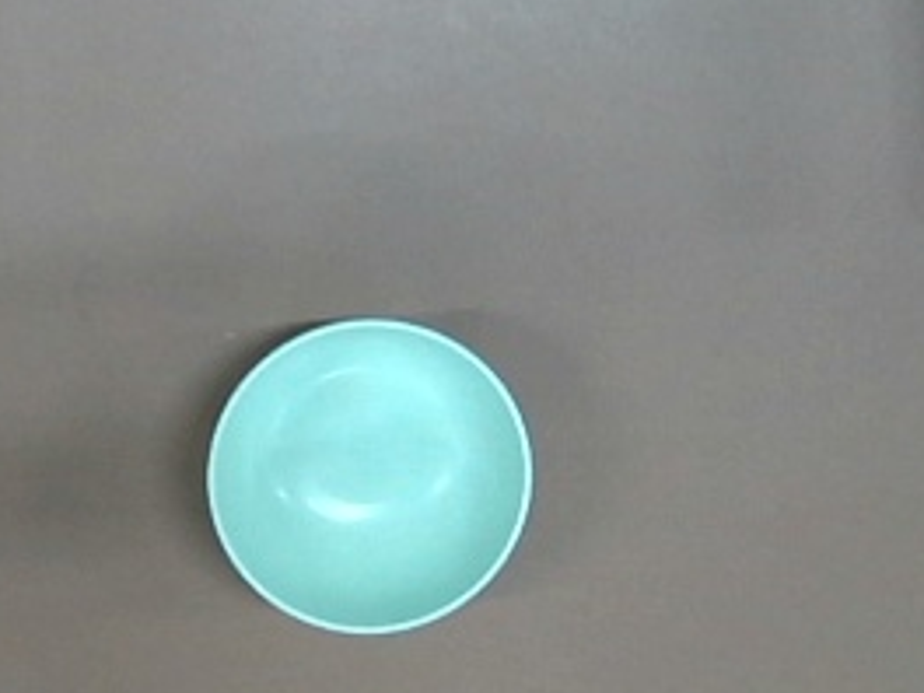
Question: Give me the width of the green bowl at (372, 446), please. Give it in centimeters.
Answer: approx. 13.7 cm

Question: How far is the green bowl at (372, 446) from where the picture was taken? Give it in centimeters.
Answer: approx. 60.6 cm

